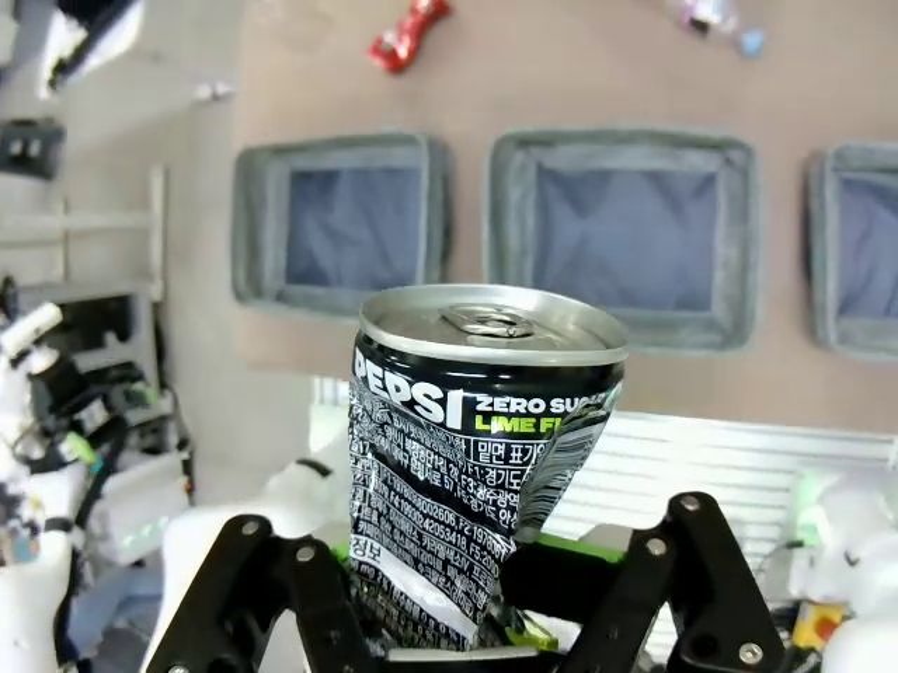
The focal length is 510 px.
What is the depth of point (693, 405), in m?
0.55
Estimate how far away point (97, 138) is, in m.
2.09
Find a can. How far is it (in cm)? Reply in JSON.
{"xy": [484, 386], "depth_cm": 9.2}
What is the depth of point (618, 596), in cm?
8.5
